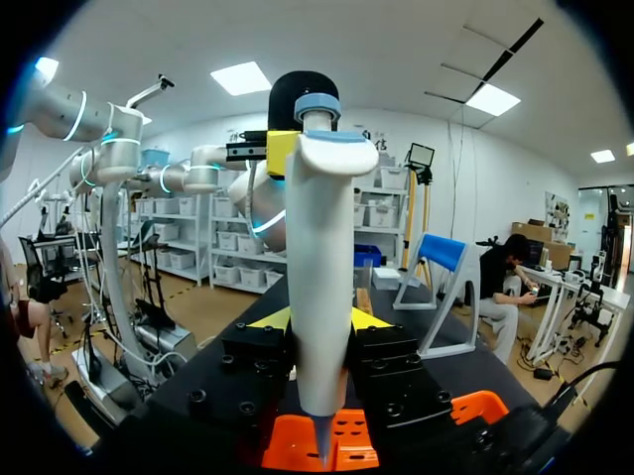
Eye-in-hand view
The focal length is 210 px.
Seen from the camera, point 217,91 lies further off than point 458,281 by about 5.6 ft.
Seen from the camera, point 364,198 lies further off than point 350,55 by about 3.0 ft.
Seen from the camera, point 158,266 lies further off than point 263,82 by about 2.7 ft.
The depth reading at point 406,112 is 7.9 ft.
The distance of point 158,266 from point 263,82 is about 10.5 ft.
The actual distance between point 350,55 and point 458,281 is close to 7.0 ft.
